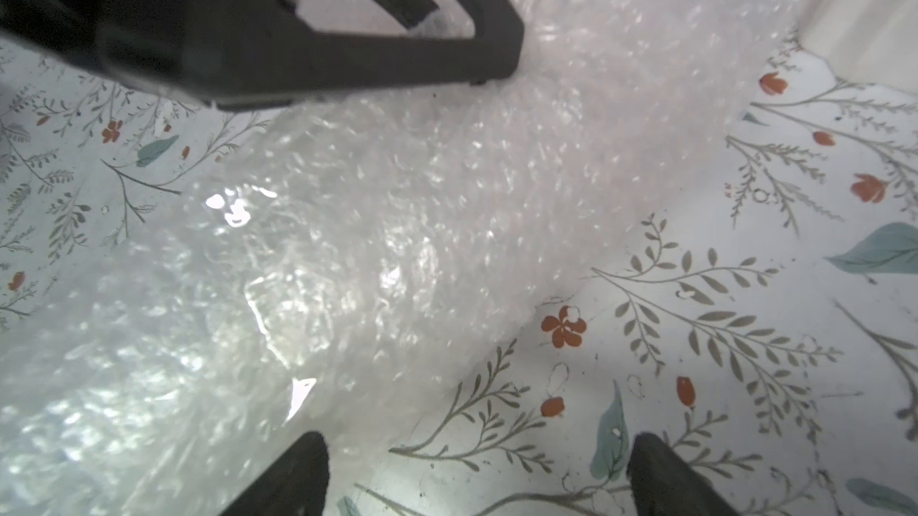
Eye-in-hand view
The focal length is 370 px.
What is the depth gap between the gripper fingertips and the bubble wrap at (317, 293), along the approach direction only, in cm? 1.6 cm.
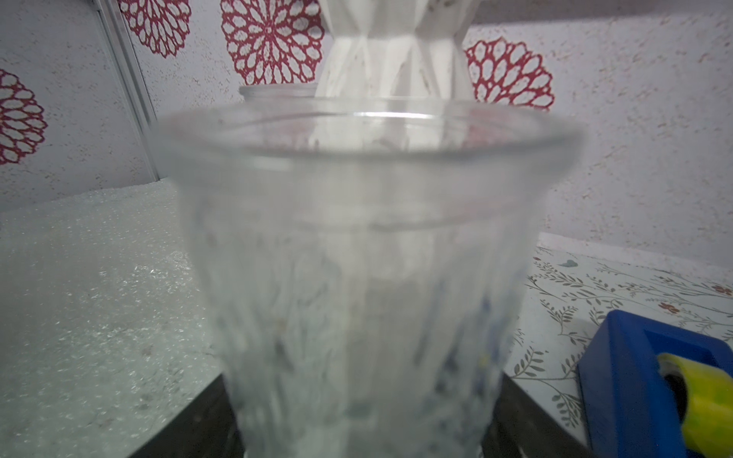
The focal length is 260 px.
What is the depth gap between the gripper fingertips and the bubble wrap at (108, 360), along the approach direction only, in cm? 8.6 cm.
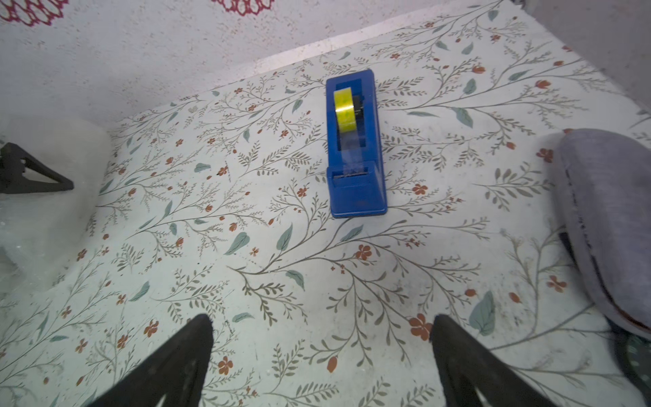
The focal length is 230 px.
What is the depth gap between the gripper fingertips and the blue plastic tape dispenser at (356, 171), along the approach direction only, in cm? 12.9 cm.
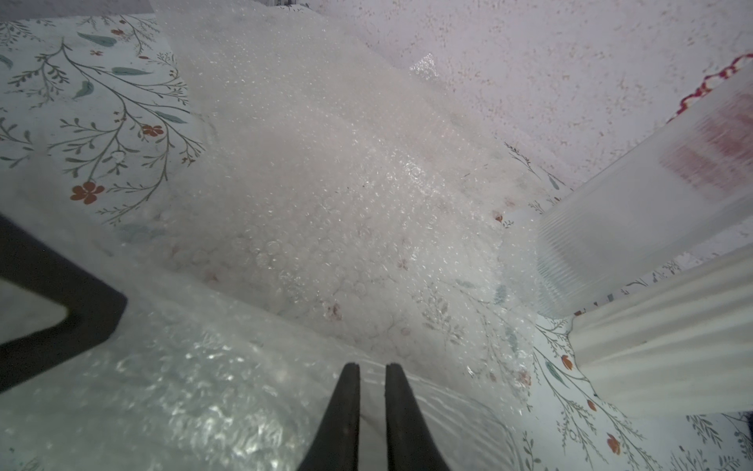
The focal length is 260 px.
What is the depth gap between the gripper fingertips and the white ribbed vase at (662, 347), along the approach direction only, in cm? 7.2 cm.
